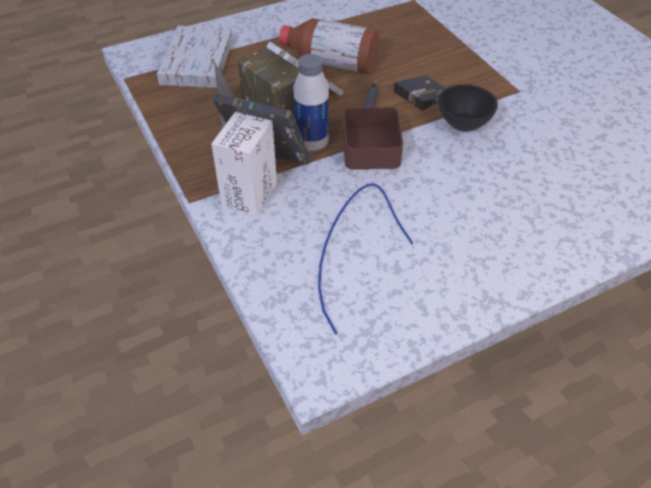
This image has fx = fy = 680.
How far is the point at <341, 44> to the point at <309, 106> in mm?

183

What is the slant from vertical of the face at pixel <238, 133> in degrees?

90

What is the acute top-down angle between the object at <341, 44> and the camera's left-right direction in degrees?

19

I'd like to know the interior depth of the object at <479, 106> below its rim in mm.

33

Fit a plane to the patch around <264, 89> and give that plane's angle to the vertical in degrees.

0

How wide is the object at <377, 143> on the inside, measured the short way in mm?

71

